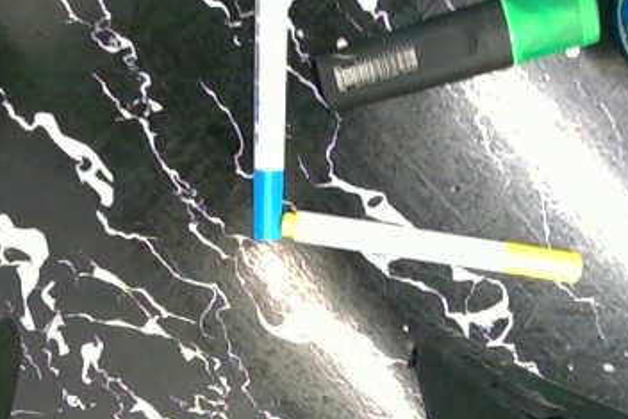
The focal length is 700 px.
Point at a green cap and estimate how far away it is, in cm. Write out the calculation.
Location: (552, 16)
Edges: (509, 29), (596, 7)
Size in the image = √((596 − 509)² + (29 − 7)²) = 90 px
Actual size ≈ 3.1 cm
Distance = focal length × actual size ÷ size in the image = 700 × 3.1 ÷ 90 = 24.1 cm
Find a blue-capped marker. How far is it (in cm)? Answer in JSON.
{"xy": [270, 97], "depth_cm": 28.9}
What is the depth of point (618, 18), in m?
0.26
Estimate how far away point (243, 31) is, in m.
0.29
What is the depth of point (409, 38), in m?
0.27
